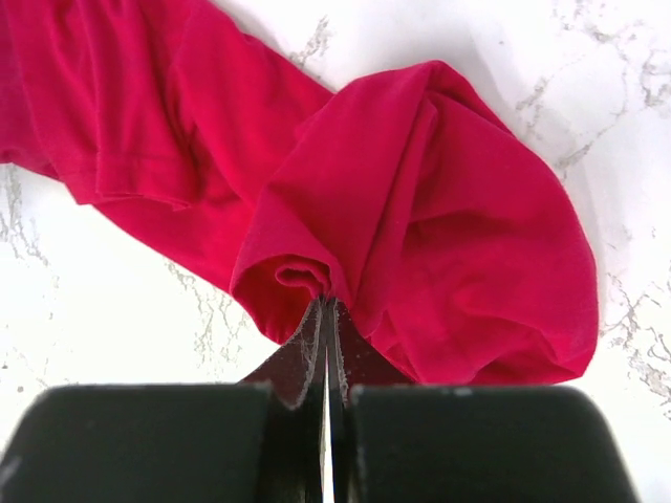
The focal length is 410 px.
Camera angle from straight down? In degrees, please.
24 degrees
